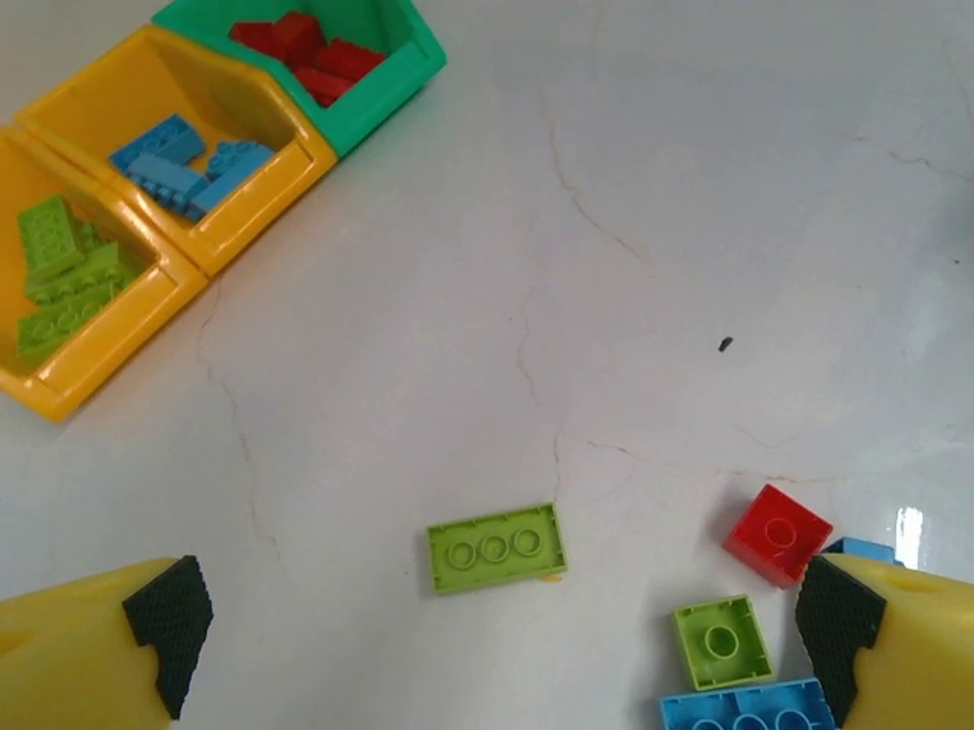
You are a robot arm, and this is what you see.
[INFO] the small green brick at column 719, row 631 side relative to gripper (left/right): right
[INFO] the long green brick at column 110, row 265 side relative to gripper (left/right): left
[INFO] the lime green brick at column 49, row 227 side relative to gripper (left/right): left
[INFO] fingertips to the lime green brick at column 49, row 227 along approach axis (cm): 31.8
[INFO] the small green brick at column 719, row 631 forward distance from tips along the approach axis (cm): 10.7
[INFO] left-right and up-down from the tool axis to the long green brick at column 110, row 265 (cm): left: 24.6, down: 3.6
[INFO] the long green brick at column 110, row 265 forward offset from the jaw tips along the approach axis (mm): 300
